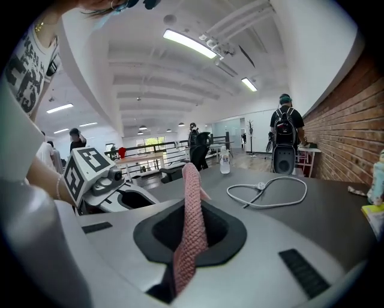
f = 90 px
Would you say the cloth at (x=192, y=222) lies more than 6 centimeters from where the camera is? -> Yes.
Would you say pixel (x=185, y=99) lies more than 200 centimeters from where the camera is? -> Yes.
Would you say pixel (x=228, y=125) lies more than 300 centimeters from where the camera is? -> Yes.
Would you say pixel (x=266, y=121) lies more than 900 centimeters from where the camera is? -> No.
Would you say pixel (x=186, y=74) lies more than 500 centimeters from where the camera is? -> No.
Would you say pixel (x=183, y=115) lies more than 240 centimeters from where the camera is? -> Yes.
